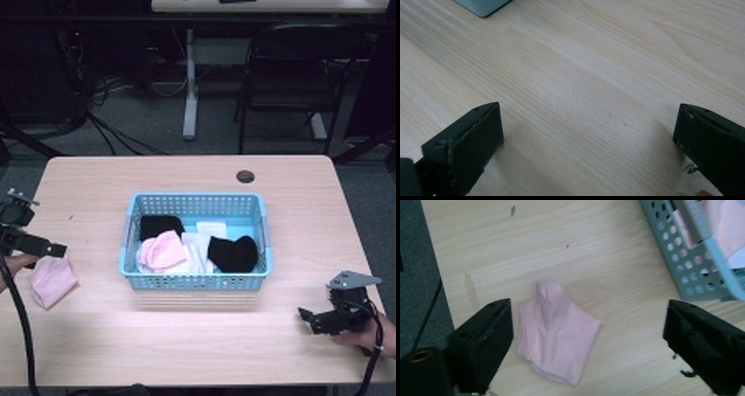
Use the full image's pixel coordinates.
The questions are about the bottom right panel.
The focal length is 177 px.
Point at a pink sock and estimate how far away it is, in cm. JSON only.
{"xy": [557, 331], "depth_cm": 22.1}
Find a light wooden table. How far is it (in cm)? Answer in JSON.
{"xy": [595, 252], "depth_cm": 23.8}
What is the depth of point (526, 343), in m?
0.214
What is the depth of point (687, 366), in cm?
22.4
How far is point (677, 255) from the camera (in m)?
0.220
